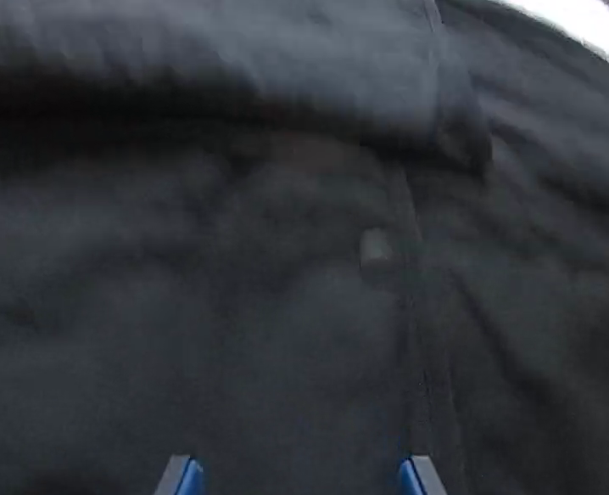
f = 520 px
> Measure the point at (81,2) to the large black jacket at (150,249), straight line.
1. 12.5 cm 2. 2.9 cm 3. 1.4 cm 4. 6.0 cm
1.
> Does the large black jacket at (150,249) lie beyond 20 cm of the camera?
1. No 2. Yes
1.
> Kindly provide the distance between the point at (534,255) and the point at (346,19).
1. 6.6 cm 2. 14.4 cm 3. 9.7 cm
2.
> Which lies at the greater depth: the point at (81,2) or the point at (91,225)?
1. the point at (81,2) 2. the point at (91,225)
1.
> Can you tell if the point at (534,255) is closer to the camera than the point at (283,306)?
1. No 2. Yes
1.
